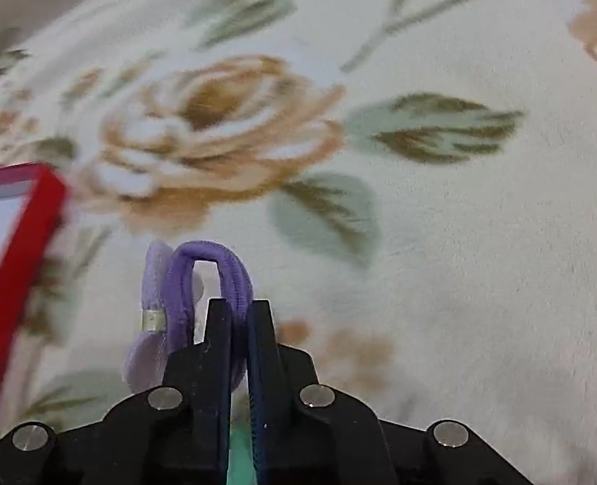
How far back from the lens is the point at (36, 201)? Roughly is fine.
Answer:
I'd say 218 mm.
If you measured from the camera, how much farther would the point at (142, 342) be than the point at (306, 393)? Roughly is fine.
Answer:
Around 35 mm deeper.
Tell me how far into the scene the point at (34, 293) sits, measured from the camera. Roughly is fine.
Answer:
I'd say 210 mm.
